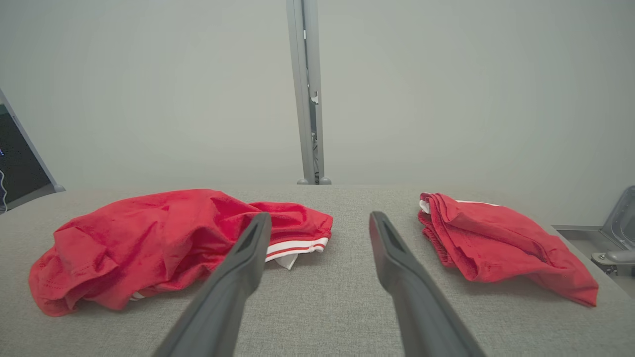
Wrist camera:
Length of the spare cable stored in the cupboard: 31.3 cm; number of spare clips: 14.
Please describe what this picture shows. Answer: Two red cloth items, which appear to be garments, lie on a light grey surface on either side of a pair of dark gripper fingers, with a pale panel and a metal post behind them.
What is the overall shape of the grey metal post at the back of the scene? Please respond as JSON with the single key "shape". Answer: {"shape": "long, narrow and straight"}
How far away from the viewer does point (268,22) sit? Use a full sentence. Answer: From where the picture was taken, point (268,22) is about 59.7 cm away.
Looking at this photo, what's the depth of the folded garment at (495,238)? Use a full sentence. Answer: The camera is separated from the folded garment at (495,238) by 25.0 cm.
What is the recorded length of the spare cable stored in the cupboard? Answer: 31.3 cm
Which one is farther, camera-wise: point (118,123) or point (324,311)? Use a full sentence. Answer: Of point (118,123) and point (324,311), the one sitting further away is point (118,123).
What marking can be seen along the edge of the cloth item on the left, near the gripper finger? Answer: It has a white band with a red stripe running along it.
